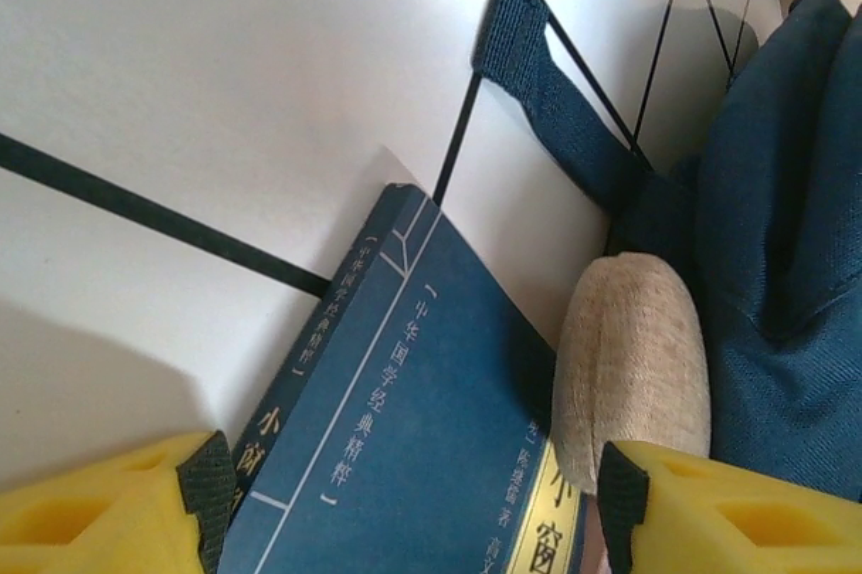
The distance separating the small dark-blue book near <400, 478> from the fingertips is 2.5 centimetres.
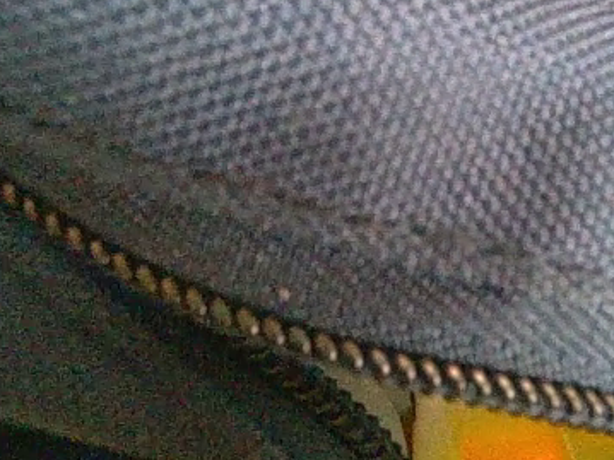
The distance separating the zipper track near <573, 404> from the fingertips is 4.1 centimetres.
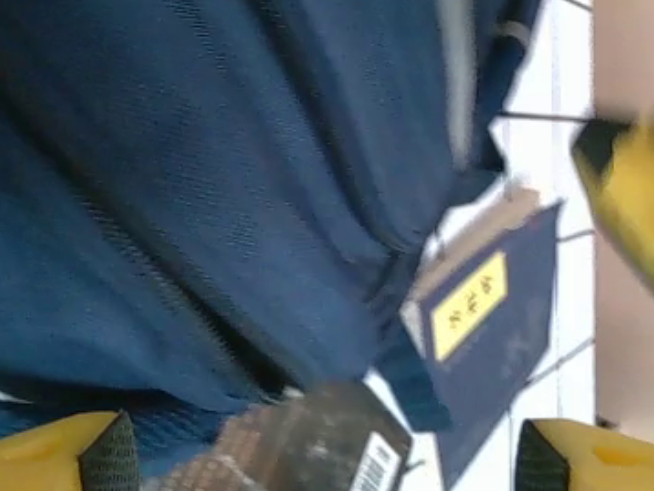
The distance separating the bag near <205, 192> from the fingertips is 6.0 centimetres.
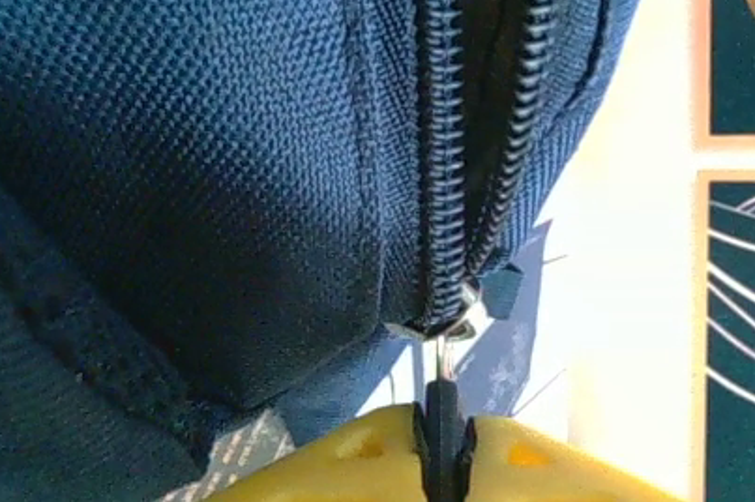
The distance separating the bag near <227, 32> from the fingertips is 5.8 centimetres.
